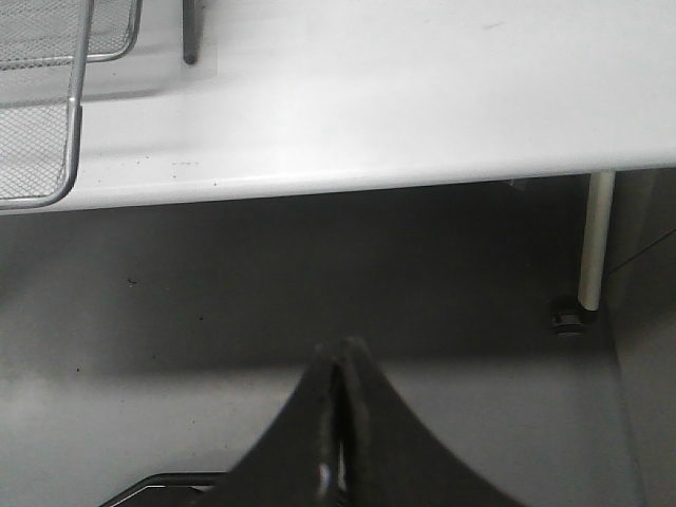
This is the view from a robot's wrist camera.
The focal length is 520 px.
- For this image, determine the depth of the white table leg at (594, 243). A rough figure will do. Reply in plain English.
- Somewhere near 0.86 metres.
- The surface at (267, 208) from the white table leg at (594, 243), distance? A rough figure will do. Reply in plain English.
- About 0.68 metres.
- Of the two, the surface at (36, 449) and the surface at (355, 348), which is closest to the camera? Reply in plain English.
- That's the surface at (355, 348).
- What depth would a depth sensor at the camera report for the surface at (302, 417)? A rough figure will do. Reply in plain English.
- Depth: 0.08 metres.
